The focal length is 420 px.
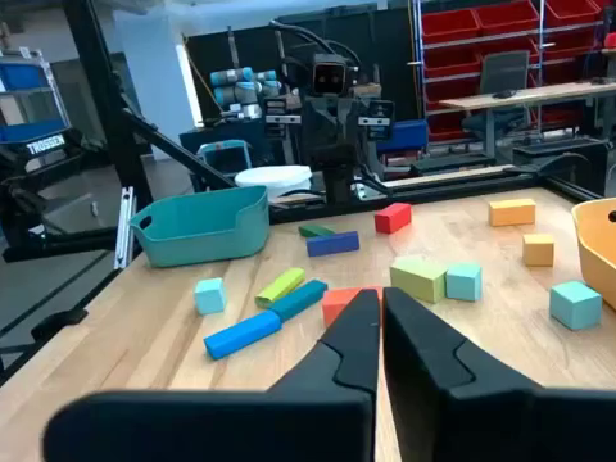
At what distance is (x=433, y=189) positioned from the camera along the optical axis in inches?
29.99

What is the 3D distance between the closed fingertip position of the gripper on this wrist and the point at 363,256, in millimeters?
472

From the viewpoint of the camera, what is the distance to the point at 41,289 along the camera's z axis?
2798 millimetres

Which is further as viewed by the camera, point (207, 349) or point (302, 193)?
point (302, 193)

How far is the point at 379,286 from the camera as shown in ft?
1.595

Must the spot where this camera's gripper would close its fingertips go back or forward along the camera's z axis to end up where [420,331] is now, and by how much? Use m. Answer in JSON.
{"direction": "back", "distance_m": 0.031}

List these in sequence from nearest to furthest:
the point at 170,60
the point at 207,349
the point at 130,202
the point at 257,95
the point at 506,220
the point at 207,349 < the point at 506,220 < the point at 130,202 < the point at 257,95 < the point at 170,60

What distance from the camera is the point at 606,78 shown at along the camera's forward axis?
3.034m

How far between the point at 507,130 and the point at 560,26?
1026 millimetres

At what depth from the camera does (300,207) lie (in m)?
0.767

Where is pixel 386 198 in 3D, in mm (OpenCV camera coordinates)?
(144, -59, 749)

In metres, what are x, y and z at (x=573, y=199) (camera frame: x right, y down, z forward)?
(0.421, -0.050, 0.629)

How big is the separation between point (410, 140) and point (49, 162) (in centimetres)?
323.7

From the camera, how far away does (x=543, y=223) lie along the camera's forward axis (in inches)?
22.54

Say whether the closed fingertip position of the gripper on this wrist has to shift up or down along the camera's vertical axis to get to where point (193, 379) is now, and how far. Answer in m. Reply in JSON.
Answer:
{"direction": "down", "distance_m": 0.116}

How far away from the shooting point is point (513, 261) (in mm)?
485

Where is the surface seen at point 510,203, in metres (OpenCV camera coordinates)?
(0.295, -0.040, 0.586)

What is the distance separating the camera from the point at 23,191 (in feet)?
2.653

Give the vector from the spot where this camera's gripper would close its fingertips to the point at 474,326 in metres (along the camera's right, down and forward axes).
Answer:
(0.139, 0.071, 0.275)

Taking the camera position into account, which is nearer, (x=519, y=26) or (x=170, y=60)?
(x=519, y=26)

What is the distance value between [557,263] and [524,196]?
258 millimetres

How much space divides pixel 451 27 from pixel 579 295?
4009 mm

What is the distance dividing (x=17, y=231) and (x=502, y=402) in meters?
0.965

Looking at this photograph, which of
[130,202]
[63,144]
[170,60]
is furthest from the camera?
[170,60]

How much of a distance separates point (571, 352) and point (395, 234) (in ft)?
1.084

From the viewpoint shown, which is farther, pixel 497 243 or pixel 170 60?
pixel 170 60

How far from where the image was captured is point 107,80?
0.724 m
